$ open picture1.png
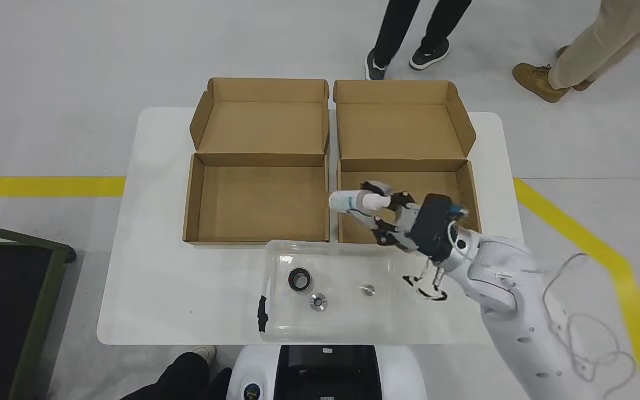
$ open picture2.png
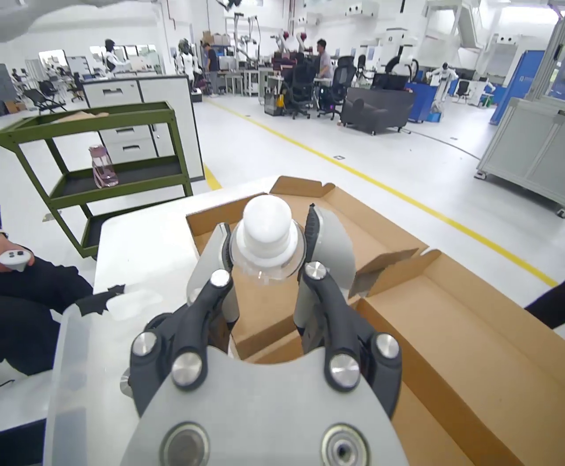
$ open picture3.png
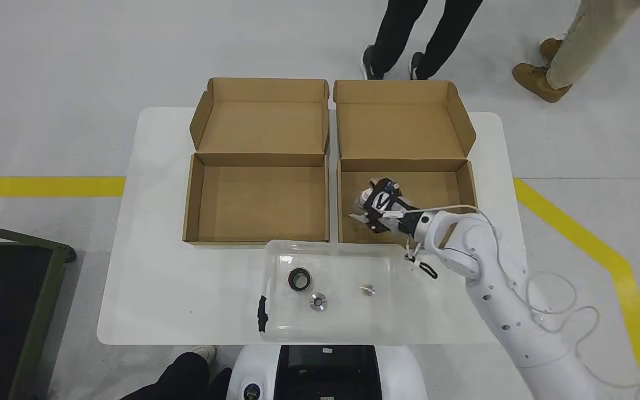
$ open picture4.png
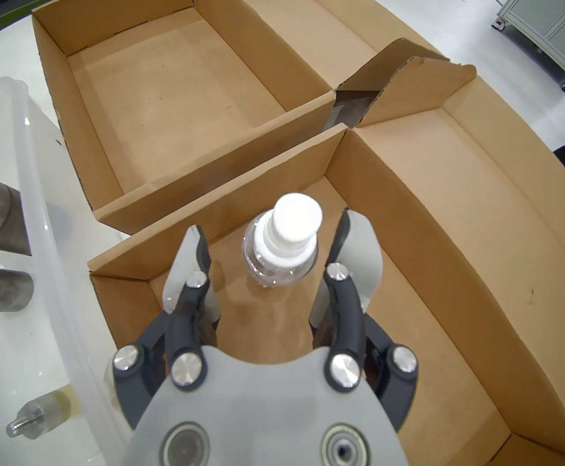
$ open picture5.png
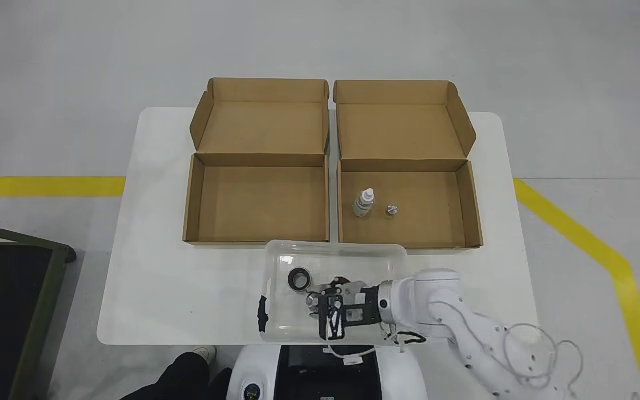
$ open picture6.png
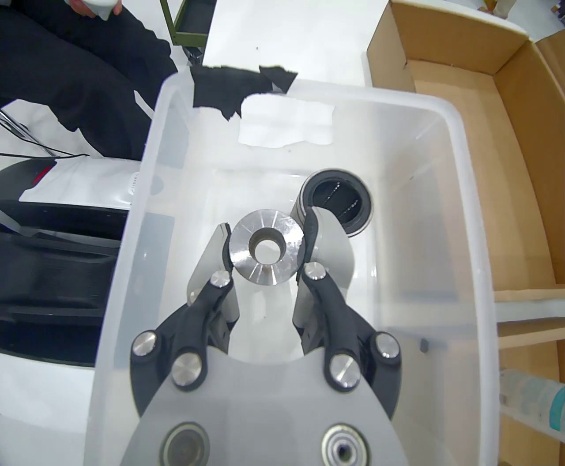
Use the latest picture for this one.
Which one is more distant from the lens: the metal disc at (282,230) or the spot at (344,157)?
The spot at (344,157)
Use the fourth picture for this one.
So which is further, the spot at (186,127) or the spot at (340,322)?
The spot at (186,127)
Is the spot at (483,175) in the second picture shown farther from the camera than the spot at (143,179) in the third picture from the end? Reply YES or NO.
YES
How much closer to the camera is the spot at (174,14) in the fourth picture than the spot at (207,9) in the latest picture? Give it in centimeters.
65 centimetres
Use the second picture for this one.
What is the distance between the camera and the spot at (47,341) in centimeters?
Approx. 50 centimetres
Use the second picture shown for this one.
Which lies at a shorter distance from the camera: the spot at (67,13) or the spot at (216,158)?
The spot at (216,158)
